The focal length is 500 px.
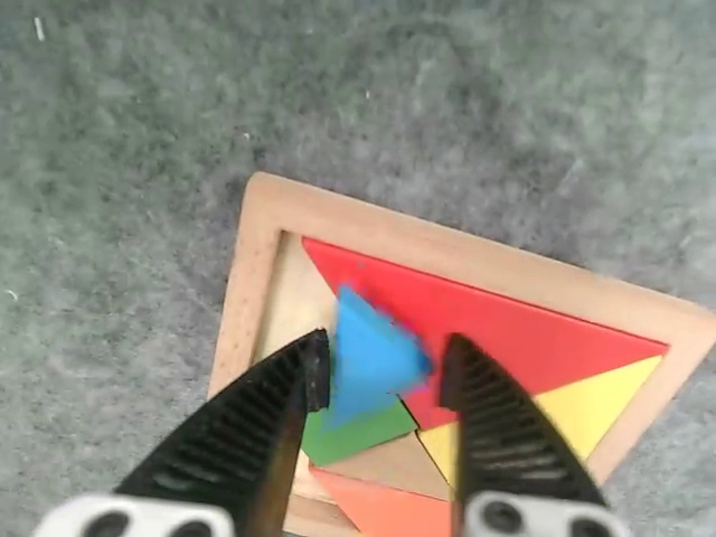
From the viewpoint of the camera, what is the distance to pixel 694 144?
0.114 metres

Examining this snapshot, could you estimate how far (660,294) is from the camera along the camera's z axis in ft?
0.426

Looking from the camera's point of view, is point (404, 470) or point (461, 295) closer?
point (461, 295)

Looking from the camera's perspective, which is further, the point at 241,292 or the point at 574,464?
the point at 241,292

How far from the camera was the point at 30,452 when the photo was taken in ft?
0.569

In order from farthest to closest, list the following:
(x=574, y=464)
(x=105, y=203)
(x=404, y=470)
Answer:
(x=404, y=470), (x=105, y=203), (x=574, y=464)

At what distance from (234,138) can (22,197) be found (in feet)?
0.191

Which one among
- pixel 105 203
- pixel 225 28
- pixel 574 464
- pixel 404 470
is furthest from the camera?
pixel 404 470

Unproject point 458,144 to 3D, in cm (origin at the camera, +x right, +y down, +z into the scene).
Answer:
(2.0, -2.9, 11.6)

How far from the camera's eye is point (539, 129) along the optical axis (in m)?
0.113

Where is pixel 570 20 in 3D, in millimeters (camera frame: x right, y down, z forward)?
(41, -51, 103)

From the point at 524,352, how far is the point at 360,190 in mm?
59

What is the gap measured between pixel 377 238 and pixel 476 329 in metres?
0.035

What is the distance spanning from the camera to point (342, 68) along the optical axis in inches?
4.32

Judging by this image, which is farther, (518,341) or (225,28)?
(518,341)

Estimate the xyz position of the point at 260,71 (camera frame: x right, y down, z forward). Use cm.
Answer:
(-2.4, -4.3, 11.1)

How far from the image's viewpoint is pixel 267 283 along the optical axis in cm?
12.8

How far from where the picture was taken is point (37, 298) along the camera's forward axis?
14.2cm

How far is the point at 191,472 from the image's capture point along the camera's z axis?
0.083 metres

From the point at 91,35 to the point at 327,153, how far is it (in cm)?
5.6

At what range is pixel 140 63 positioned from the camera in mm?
112

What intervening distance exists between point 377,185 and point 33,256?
0.312ft

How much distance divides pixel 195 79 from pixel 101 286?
0.065 m
